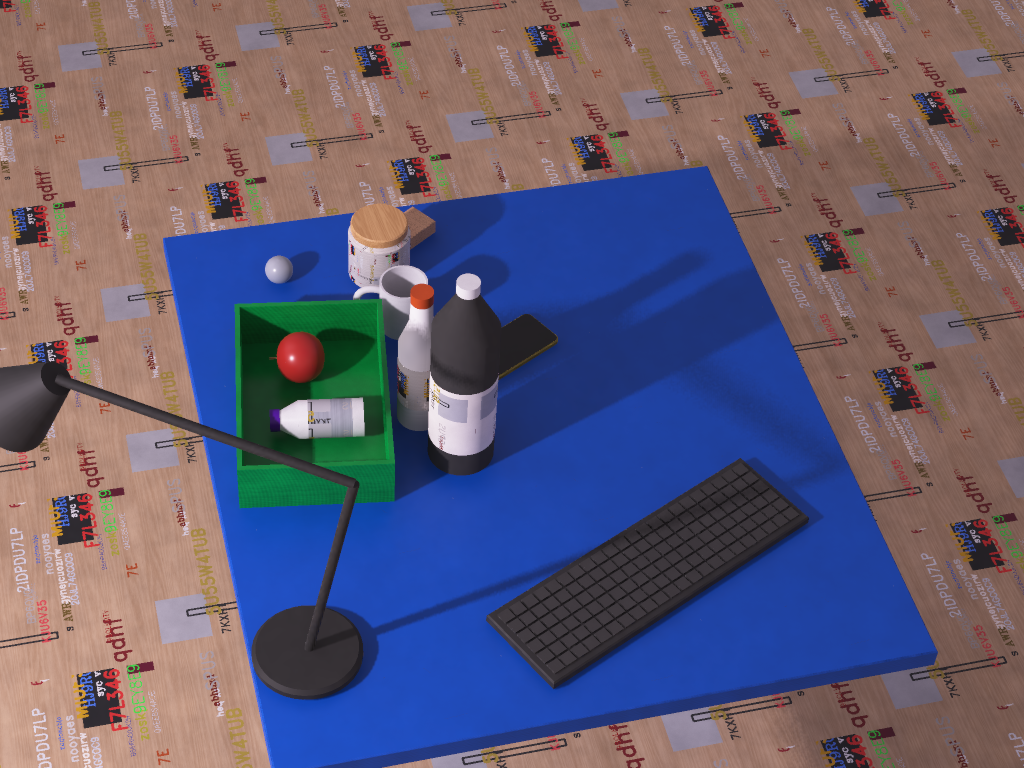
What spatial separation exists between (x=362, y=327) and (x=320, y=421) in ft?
0.658

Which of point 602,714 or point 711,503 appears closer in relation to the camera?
point 602,714

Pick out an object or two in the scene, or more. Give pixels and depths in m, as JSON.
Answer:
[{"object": "bottle", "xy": [463, 381], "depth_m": 2.678}]

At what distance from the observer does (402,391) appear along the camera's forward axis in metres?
2.818

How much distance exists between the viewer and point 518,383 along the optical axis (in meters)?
2.929

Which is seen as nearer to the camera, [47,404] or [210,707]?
[47,404]

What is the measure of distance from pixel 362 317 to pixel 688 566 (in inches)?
23.07

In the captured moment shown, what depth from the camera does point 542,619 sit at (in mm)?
2632

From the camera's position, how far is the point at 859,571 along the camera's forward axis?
273.0cm

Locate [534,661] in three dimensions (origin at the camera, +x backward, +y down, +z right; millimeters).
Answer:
(-2591, 337, 27)

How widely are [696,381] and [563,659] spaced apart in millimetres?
527

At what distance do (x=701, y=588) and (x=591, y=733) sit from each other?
814 millimetres

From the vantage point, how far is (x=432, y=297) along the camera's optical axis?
271.0cm

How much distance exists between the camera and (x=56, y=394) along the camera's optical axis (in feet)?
7.575

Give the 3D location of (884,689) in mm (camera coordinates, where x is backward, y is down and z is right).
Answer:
(-3519, 504, 614)

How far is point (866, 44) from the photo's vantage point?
4717 mm

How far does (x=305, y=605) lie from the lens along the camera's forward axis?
2.633 metres

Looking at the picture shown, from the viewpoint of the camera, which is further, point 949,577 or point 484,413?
point 949,577
